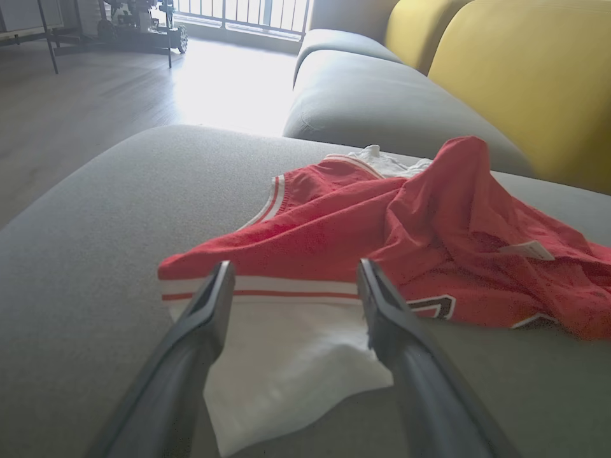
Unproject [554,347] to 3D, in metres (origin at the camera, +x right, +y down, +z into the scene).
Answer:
(0.179, 0.086, 0.227)

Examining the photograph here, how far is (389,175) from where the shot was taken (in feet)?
1.226

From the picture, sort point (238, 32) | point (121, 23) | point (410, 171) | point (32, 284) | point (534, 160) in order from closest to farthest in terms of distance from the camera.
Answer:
point (32, 284), point (410, 171), point (534, 160), point (121, 23), point (238, 32)

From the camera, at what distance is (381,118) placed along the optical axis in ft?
2.239

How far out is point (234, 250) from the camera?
198mm

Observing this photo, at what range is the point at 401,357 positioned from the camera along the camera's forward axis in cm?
7.2

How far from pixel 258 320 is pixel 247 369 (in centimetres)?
3.1

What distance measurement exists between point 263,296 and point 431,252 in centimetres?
14.2

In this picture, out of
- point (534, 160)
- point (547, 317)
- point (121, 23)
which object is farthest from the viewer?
point (121, 23)

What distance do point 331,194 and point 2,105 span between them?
1.671 metres

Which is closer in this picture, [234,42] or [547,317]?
[547,317]

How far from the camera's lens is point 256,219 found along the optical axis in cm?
28.0

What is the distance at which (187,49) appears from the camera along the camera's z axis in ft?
7.678

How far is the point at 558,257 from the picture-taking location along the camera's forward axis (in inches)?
9.94

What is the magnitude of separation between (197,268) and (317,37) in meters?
1.919

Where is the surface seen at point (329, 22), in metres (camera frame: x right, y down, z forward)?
(0.174, -1.516, 2.229)

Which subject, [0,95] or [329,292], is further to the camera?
[0,95]

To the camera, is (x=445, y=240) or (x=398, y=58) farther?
(x=398, y=58)

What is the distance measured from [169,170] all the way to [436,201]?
0.274 m

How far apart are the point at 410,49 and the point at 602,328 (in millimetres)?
1732

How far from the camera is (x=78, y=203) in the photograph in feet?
0.915

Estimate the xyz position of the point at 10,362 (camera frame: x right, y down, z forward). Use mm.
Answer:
(-167, 76, 164)

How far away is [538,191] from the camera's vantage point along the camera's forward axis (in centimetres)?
44.5
